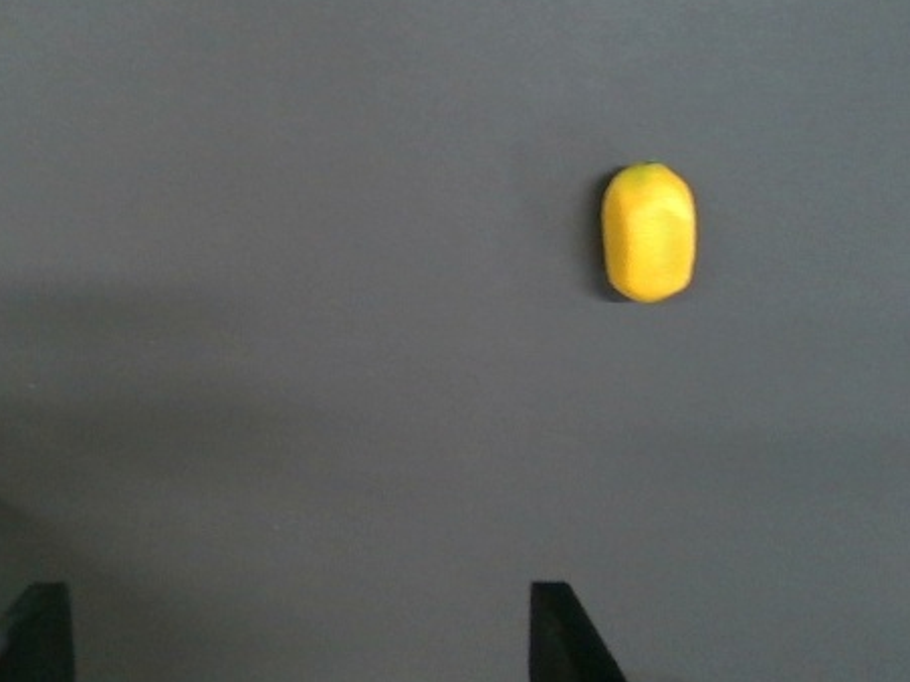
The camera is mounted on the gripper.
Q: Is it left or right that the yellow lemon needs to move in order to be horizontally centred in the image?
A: left
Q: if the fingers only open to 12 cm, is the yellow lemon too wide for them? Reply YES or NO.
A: NO
